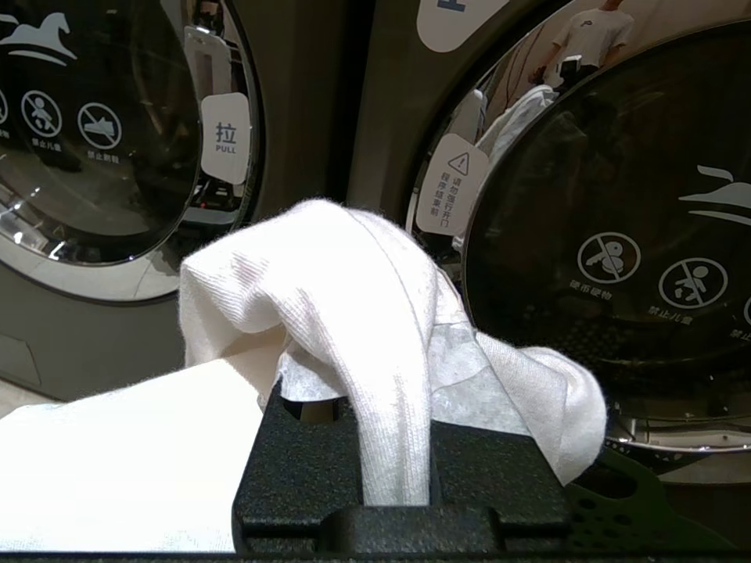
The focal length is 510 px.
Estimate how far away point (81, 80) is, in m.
0.557
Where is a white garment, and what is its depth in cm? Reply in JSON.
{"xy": [595, 32], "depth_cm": 38.0}
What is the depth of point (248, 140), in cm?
54.0
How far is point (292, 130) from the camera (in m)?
0.533
